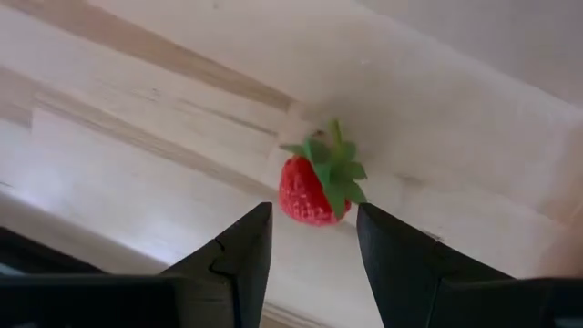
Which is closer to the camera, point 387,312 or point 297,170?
point 387,312

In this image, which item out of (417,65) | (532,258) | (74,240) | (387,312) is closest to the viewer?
(387,312)

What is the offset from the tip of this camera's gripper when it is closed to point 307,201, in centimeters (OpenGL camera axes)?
(-0.5, 0.5, -1.0)

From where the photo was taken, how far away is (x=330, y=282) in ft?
0.51

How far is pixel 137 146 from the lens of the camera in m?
0.14

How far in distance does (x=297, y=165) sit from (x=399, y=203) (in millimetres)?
53

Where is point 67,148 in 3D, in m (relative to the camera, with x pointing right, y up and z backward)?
(-0.114, 0.009, -0.147)

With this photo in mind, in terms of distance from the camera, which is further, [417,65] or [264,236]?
[417,65]

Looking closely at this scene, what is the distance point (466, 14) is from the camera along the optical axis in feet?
0.35

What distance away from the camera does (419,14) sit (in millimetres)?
110

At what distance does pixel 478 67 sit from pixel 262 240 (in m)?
0.10

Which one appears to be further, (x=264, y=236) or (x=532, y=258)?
(x=532, y=258)

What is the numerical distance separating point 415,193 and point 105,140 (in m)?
0.15

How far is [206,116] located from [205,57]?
25mm

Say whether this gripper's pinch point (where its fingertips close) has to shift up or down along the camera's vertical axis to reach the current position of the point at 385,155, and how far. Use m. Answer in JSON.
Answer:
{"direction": "up", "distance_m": 0.024}

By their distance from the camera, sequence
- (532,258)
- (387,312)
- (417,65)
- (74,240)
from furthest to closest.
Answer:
(74,240) > (532,258) > (417,65) > (387,312)

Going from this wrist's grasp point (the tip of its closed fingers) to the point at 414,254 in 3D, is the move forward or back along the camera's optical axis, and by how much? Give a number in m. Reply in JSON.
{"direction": "back", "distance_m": 0.042}

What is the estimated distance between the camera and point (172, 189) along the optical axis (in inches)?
5.83

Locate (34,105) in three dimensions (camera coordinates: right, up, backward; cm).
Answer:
(-12.5, 3.0, -14.1)

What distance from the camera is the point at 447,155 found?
0.415 feet

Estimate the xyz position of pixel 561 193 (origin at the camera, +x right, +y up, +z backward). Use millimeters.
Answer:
(116, -12, -126)

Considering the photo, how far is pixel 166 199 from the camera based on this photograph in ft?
0.49

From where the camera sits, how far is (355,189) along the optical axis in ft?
0.43

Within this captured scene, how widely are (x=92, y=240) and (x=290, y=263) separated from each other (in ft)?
0.37

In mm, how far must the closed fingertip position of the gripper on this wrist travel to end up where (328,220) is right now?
15

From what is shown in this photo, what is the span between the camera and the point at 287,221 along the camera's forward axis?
147 millimetres

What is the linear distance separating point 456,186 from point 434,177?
1.1 cm
